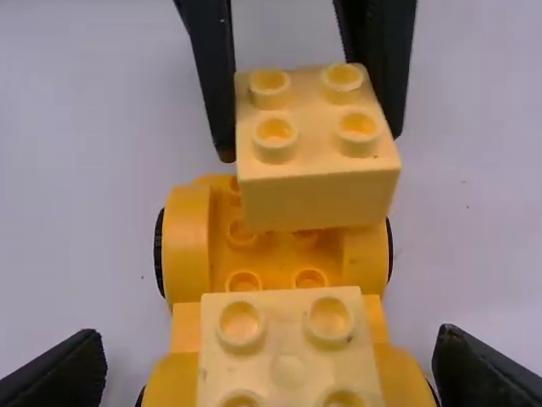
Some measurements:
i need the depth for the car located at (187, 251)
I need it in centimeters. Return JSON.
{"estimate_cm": 10}
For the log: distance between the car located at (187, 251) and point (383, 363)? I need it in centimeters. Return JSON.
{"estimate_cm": 5}
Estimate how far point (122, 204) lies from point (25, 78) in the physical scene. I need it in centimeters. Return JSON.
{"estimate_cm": 10}
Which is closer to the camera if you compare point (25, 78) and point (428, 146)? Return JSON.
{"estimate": "point (428, 146)"}
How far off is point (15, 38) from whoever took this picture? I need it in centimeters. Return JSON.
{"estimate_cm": 21}
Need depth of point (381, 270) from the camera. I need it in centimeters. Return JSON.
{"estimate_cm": 10}
